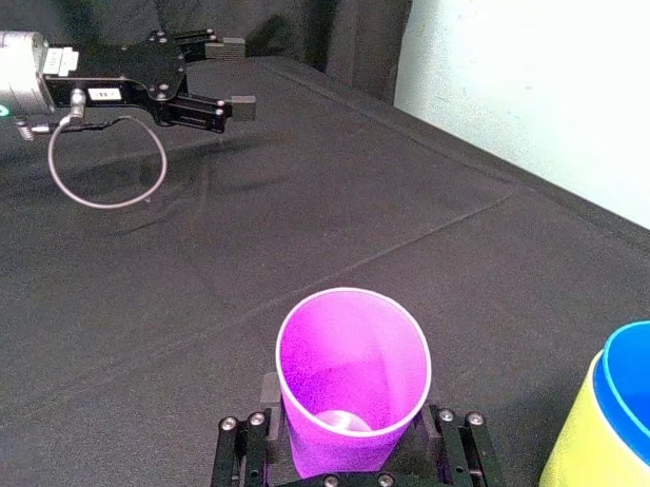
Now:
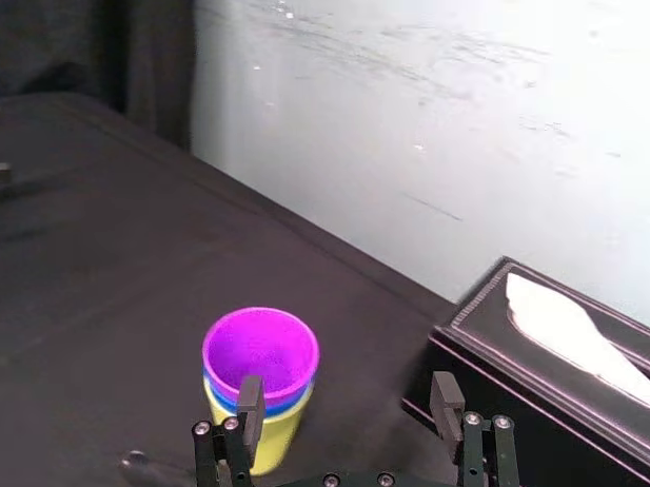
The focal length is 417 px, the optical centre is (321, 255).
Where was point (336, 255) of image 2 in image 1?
[630, 239]
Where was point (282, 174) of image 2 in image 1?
[490, 146]
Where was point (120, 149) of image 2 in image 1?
[333, 106]
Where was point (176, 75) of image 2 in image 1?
[384, 32]
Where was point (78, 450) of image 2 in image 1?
hidden
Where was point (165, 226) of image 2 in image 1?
[396, 186]
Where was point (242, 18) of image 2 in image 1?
out of view
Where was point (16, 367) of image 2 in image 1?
[257, 328]
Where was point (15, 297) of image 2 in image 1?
[248, 250]
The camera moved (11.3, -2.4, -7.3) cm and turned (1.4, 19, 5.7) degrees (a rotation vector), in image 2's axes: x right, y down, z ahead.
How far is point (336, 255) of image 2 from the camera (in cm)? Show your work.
Same point in image 1: (630, 239)
Lens distortion: small
Without the rotation = (630, 239) rotated by (-1.4, -19, -5.7) degrees = (451, 231)
Disparity in x = 451 - 336 = 115 px
Pixels from centre = 451 - 321 = 130 px
Depth = (focal length · move right - pixels from centre · move ahead) / disparity = (417 · 11.3 - 130 · (-7.3)) / 115 = (4712.1 - (-949)) / 115 = 5661.1 / 115 = 49.2 cm
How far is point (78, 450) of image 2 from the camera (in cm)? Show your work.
Same point in image 1: hidden, so can't triangulate
Estimated depth ≈ 27.7 cm
